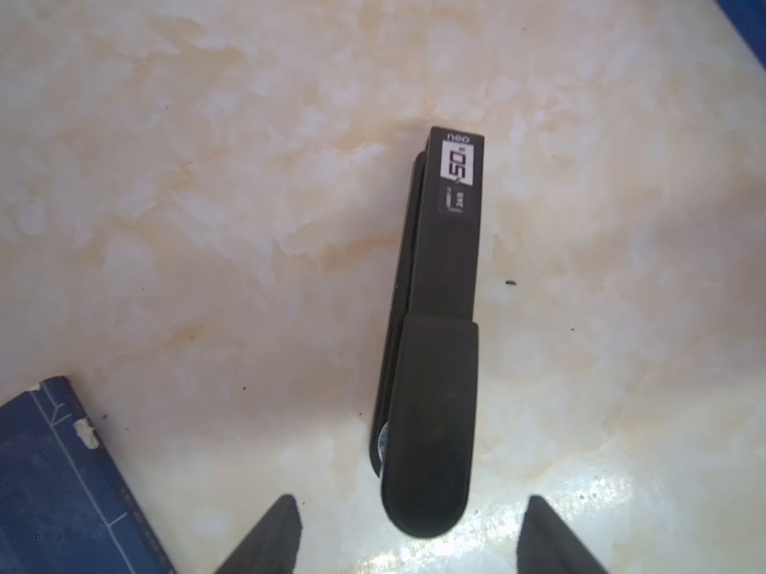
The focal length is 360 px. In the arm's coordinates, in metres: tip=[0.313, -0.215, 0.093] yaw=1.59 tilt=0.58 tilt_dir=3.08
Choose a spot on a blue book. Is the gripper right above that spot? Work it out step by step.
Blue book: at (34, 549)
Where the gripper would land: (403, 500)
Error right in the image ≈ -0.158 m
Error up in the image ≈ -0.037 m
Image right, in the arm's axes = (cos(yaw), sin(yaw)) = (cos(1.59), sin(1.59)) = (-0.019, 1.000)
Image up, in the arm's axes = (-sin(yaw), cos(yaw)) = (-1.000, -0.019)
Move = error right × image right + error up × image up = -0.158 × (-0.019, 1.000) + (-0.037) × (-1.000, -0.019) = (0.040, -0.157) m
Target = tip + move = (0.313, -0.215) + (0.040, -0.157) = (0.353, -0.372) m
Length of the move = √(0.040² + (-0.157)²) = 0.162 m
Lined up (within 0.02 m)? 0.162 ≥ 0.02, so no
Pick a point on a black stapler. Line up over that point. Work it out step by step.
Black stapler: at (423, 424)
Where the gripper would land: (403, 500)
Error right in the image ≈ 0.006 m
Error up in the image ≈ 0.020 m
Image right, in the arm's axes = (cos(yaw), sin(yaw)) = (cos(1.59), sin(1.59)) = (-0.019, 1.000)
Image up, in the arm's axes = (-sin(yaw), cos(yaw)) = (-1.000, -0.019)
Move = error right × image right + error up × image up = 0.006 × (-0.019, 1.000) + 0.020 × (-1.000, -0.019) = (-0.020, 0.006) m
Target = tip + move = (0.313, -0.215) + (-0.020, 0.006) = (0.293, -0.209) m
Length of the move = √((-0.020)² + 0.006²) = 0.021 m
Already lined up (within 0.02 m)? 0.021 ≥ 0.02, so no
